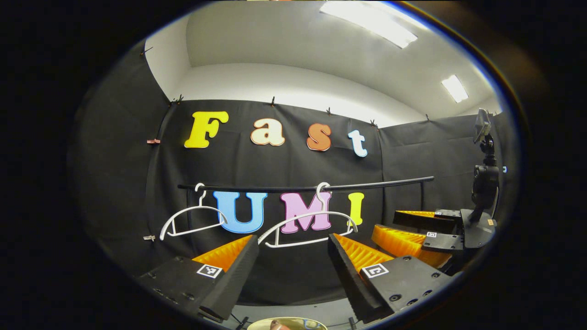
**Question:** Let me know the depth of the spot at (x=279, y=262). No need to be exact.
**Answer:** 0.72 m

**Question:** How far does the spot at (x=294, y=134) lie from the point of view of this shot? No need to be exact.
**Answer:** 1.03 m

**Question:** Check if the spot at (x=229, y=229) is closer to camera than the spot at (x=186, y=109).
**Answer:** yes

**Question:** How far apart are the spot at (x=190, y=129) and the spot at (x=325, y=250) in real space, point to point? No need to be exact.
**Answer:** 1.31 m

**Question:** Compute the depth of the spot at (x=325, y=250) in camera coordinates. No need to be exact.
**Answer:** 0.79 m

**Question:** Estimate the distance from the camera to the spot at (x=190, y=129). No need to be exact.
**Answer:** 0.82 m

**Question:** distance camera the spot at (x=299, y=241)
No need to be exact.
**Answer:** 0.77 m

